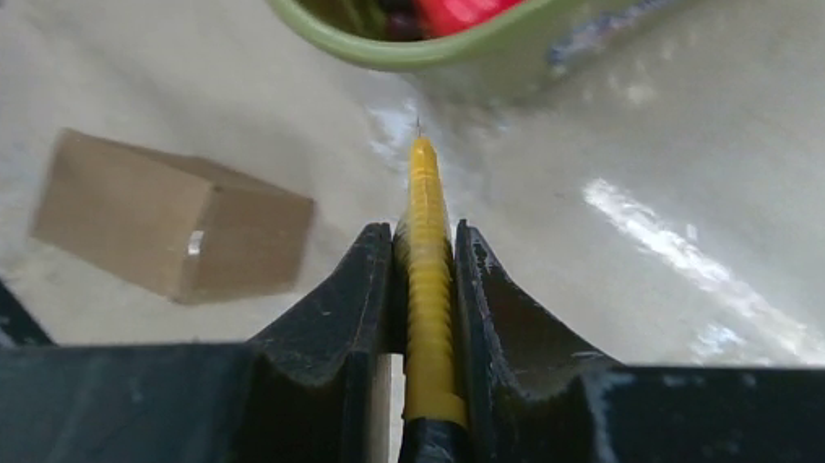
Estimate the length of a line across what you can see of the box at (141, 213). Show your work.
True size ≈ 14.8 cm
Endpoints: (48, 183), (298, 266)
Size in pixels = √((298 − 48)² + (266 − 183)²) = 263 px
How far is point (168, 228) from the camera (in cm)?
31.0
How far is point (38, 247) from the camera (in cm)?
46.8
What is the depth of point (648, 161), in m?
0.366
